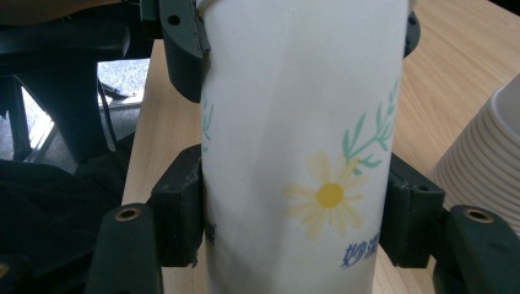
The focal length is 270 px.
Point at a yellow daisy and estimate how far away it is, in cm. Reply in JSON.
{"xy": [325, 205], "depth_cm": 6.4}
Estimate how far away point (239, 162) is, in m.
0.067
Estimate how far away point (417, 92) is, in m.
0.314
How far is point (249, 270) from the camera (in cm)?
7.0
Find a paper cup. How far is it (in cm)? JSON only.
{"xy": [301, 91], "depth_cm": 5.9}
